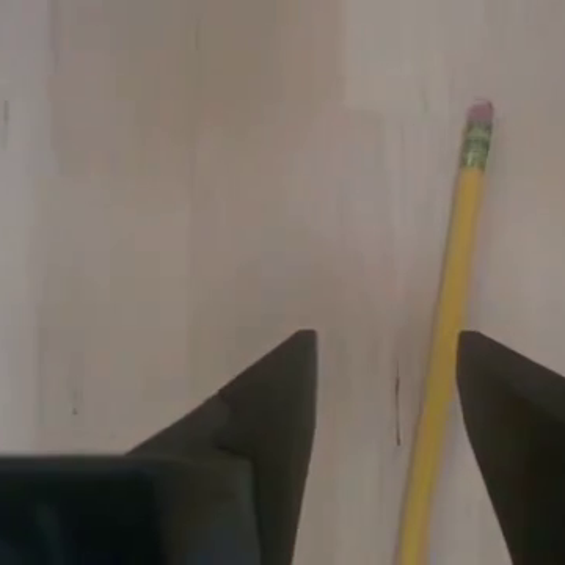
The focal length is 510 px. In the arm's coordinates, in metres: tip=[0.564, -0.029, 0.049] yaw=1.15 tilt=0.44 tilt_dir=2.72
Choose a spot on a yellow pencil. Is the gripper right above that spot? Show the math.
Yellow pencil: pixel (443, 330)
Where the gripper would land: (369, 351)
Gap right in the picture ≈ 0.023 m
Gap up in the picture ≈ 0.006 m
Picture right, in the arm's axes = (cos(yaw), sin(yaw)) = (cos(1.15), sin(1.15)) = (0.408, 0.913)
Picture up, in the arm's axes = (-sin(yaw), cos(yaw)) = (-0.913, 0.408)
Move = gap right × picture right + gap up × picture up = 0.023 × (0.408, 0.913) + 0.006 × (-0.913, 0.408) = (0.004, 0.023) m
Goal = tip + move = (0.564, -0.029) + (0.004, 0.023) = (0.568, -0.006) m
Distance to move = √(0.004² + 0.023²) = 0.023 m
Lined up (within 0.02 m)? 0.023 ≥ 0.02, so no
